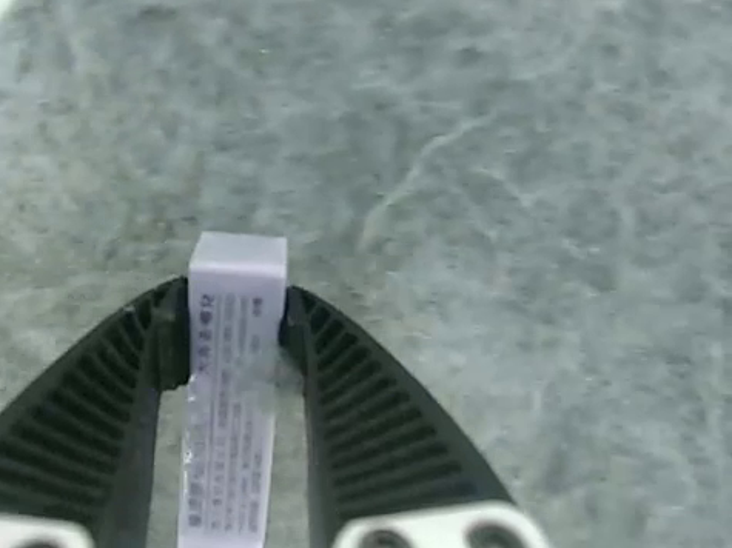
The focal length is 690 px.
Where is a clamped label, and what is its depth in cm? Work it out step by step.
Pixel: (231, 350)
Edges: (186, 397), (275, 401)
Span in pixels = sqrt((275 - 186)^2 + (401 - 397)^2) = 89 px
True span ≈ 1.7 cm
Distance from the camera = focal length * true span / span in pixels = 690 * 1.7 / 89 = 13.2 cm
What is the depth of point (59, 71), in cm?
17.3
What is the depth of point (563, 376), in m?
0.17
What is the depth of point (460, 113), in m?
0.17
